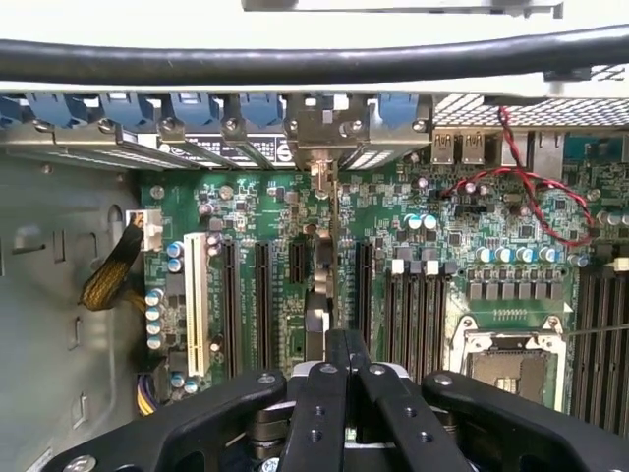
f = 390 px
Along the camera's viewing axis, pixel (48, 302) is 0.164 meters out.
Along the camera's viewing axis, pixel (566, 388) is 0.251 meters out.
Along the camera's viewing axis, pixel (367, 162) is 0.182 meters out.
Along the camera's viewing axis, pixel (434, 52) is 0.078 meters out.
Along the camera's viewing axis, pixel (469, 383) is 0.105 meters out.
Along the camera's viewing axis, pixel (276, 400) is 0.102 meters out.
